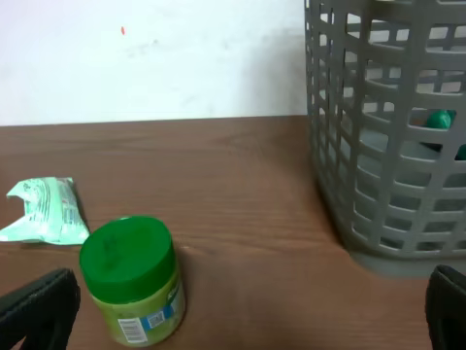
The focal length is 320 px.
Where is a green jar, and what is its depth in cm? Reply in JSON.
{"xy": [126, 259], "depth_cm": 21.9}
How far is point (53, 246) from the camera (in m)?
0.35
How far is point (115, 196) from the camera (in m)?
0.43
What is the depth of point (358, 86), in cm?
21.0
